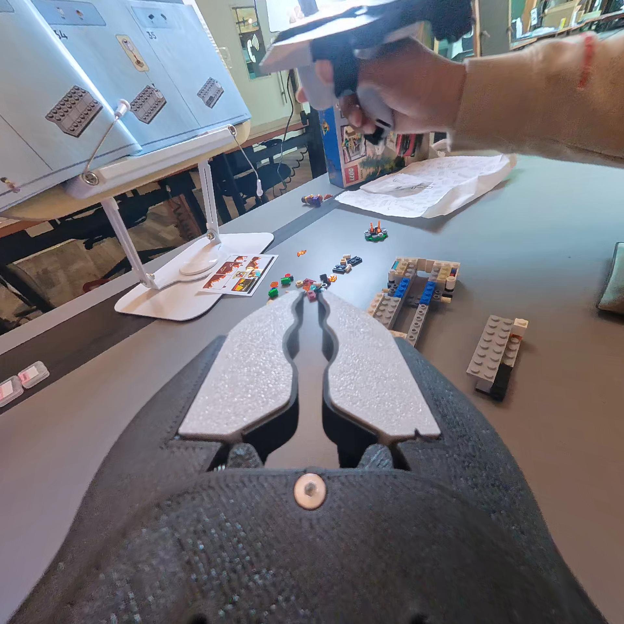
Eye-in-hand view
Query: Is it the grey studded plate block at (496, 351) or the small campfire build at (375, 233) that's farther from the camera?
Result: The small campfire build
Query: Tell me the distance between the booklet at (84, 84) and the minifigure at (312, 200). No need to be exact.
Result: ~36 cm
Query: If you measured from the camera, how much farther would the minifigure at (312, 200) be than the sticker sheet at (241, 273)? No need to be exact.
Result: ~15 cm
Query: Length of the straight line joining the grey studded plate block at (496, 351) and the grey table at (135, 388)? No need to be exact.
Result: ~31 cm
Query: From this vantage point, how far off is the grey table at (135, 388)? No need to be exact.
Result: ~25 cm
